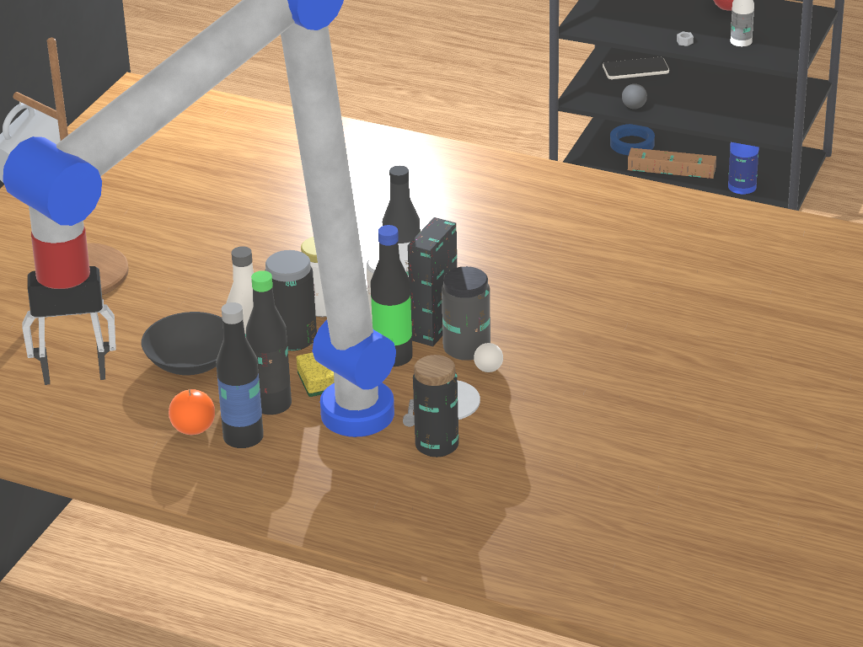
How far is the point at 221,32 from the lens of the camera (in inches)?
118.69

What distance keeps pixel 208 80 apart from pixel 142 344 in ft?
2.451

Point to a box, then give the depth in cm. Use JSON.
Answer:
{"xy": [429, 276], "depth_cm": 362.0}

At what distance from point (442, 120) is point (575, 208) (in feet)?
5.800

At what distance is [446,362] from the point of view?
341.4 cm

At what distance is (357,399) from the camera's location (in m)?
3.499

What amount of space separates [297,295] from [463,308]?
0.256 metres

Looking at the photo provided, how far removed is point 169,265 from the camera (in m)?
3.900

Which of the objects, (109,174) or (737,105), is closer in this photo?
(109,174)

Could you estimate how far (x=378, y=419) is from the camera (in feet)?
11.501

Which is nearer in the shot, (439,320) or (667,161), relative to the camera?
(439,320)

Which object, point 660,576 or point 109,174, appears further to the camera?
point 109,174

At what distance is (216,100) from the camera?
433.7cm

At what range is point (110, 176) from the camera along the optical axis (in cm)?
413.2

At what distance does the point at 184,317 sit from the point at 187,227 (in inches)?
12.55

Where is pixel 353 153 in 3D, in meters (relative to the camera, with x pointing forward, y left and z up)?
(4.173, 0.137, 0.298)

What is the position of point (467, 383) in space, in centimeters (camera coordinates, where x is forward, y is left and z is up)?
(360.9, -5.4, -9.2)

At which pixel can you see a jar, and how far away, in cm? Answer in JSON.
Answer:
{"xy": [436, 406], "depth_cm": 341.0}

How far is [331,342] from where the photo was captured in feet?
11.349
